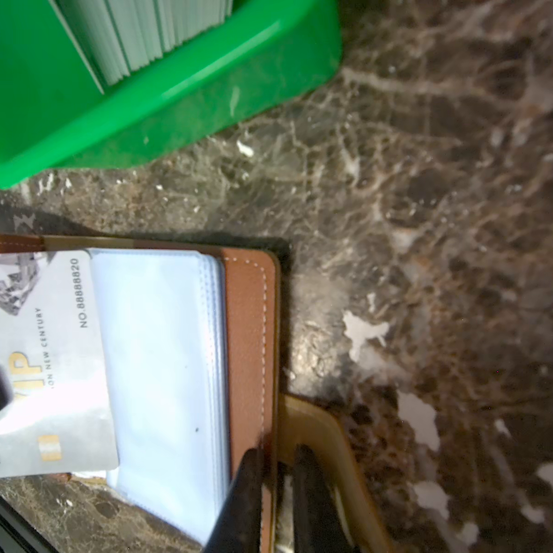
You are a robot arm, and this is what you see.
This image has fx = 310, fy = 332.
What's the sideways correction so the jaws line up with the card holder at pixel (160, 291) (cm)? Leave out the unit. Positive means right.
-3.5

What is the depth gap between the gripper fingertips and the white VIP credit card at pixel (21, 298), along the approach direction only (cm)? Leave out the unit.
3.6

Compute the distance between the fingertips and the bright green plastic tray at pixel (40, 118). (Unit: cm) Leave out the unit.
11.6

Sideways, where's the white VIP credit card compared to the fingertips (cm)? Leave out the unit. Positive means right.
-8.9

